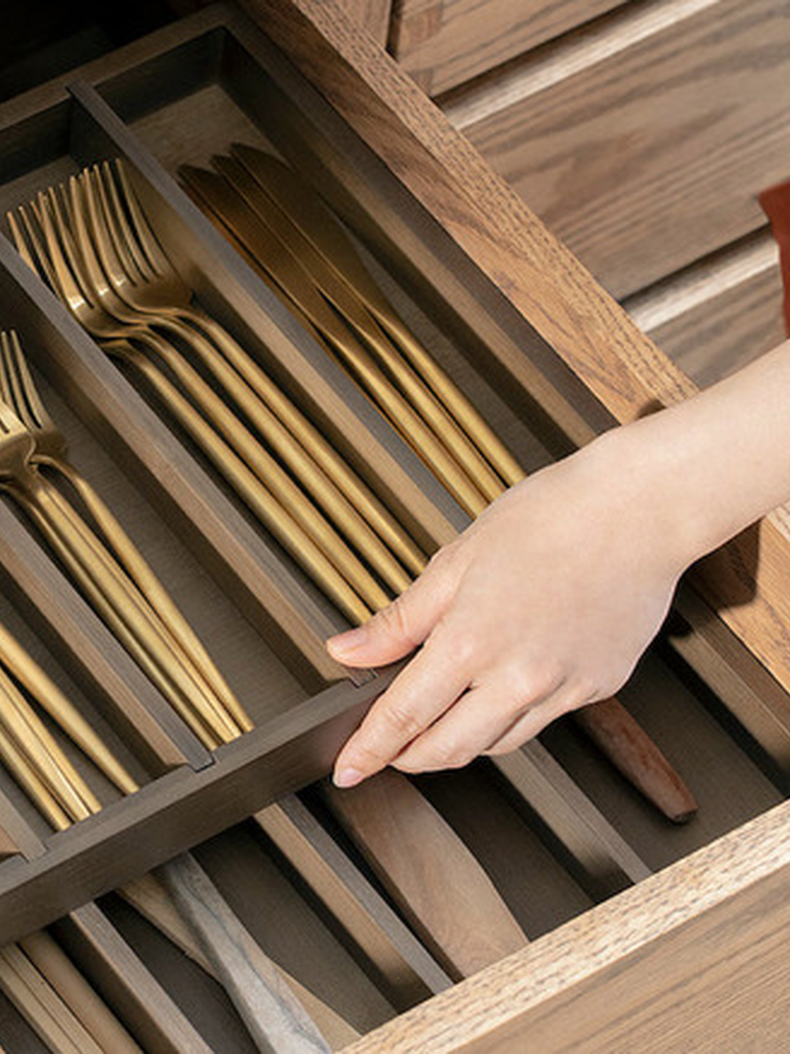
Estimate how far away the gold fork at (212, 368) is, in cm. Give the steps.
Edge pixels: (51, 187), (382, 607)
True size ≈ 18.7 cm
Size in the image = sqrt((382 - 51)^2 + (607 - 187)^2) = 535 px
Focal length ≈ 4330 px
Distance = focal length * true size / size in the image = 4330 * 18.7 / 535 = 151.3 cm
